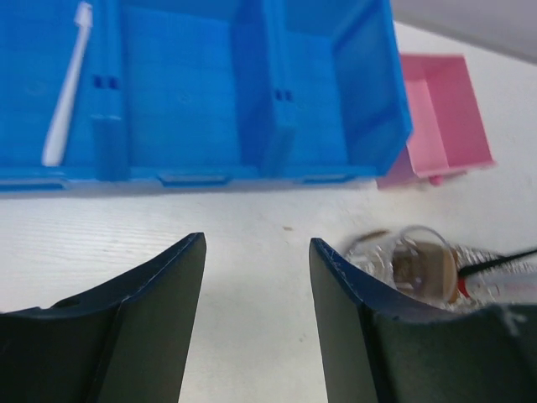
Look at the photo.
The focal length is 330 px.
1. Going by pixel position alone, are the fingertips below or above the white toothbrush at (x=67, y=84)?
Below
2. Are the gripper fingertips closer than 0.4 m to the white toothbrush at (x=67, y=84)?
Yes
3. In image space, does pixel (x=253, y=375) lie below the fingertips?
Yes
